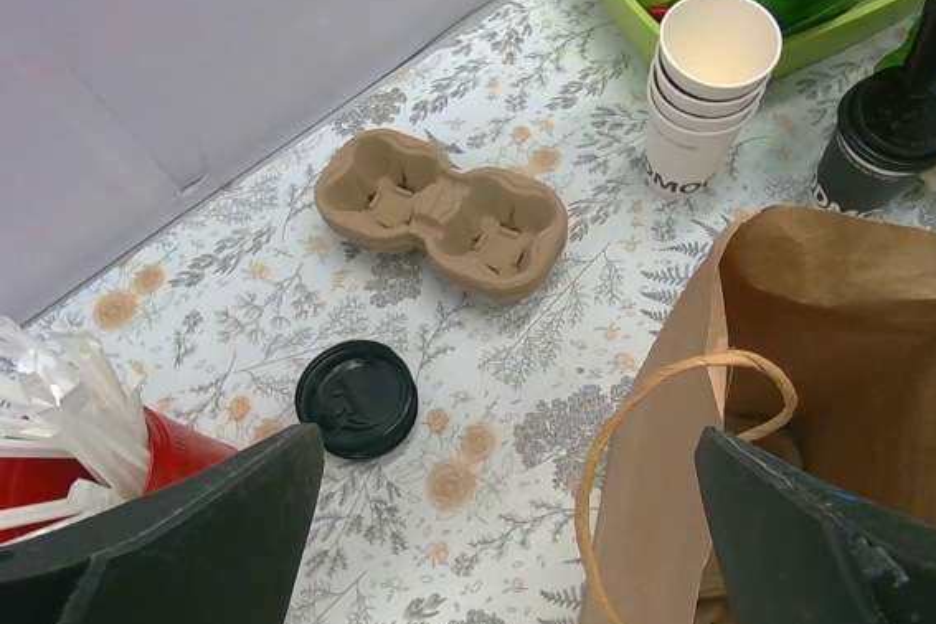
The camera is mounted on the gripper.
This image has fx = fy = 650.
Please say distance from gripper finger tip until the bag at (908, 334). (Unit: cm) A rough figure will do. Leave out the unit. 23
